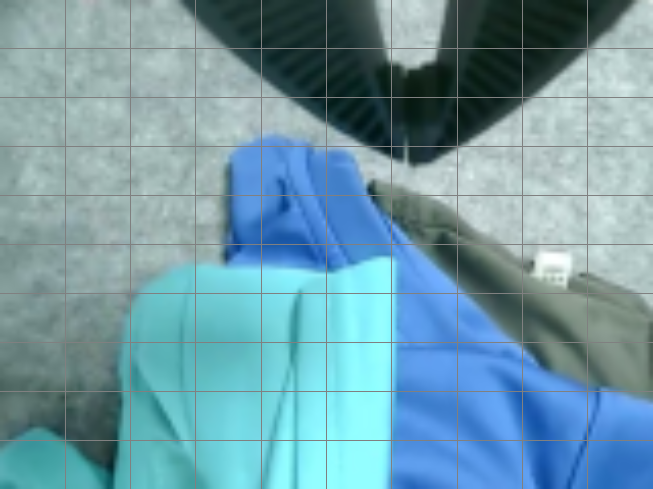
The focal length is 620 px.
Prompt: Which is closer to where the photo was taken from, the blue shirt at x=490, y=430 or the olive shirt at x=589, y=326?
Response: The nearer one is the blue shirt.

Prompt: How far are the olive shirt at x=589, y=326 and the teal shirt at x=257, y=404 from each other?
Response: About 12.0 centimetres apart.

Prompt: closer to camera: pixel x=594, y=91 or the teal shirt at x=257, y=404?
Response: It's the teal shirt at x=257, y=404.

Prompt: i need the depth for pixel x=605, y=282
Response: The camera is 24.2 centimetres from pixel x=605, y=282.

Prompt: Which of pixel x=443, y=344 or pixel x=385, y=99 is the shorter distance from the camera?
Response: It looks like pixel x=385, y=99 is nearer.

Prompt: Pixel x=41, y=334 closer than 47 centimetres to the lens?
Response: Yes

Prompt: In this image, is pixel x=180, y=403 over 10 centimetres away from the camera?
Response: Yes

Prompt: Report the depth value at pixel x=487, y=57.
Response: 9.7 centimetres, roughly.

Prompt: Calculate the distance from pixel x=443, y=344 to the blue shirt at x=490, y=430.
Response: Roughly 2.8 centimetres.

